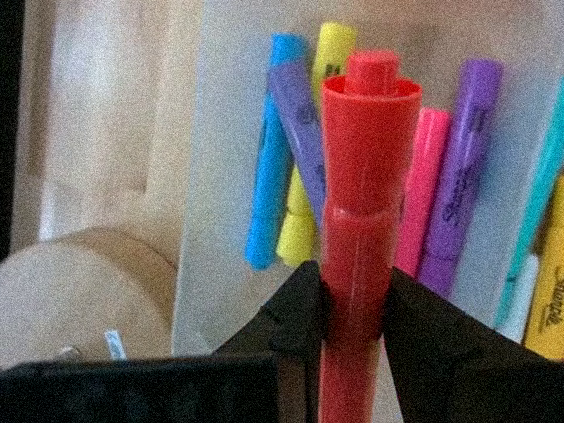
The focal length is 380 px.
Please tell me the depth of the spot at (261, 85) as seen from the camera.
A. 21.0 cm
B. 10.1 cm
A
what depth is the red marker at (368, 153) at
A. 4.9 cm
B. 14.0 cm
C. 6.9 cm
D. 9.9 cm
C
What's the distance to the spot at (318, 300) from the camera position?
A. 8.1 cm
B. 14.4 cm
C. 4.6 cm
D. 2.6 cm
A
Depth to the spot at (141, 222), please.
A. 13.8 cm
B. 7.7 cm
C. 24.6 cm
C
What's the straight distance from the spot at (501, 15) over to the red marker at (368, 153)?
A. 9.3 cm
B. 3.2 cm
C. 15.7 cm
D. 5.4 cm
C
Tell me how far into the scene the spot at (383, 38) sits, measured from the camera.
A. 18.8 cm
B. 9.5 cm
A
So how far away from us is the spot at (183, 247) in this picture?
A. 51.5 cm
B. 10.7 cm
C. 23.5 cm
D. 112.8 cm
C
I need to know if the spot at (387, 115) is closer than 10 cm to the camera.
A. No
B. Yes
B
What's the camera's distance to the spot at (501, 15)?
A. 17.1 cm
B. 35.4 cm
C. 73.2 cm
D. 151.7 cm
A
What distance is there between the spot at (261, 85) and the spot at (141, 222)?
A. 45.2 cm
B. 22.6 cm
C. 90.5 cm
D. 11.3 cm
D
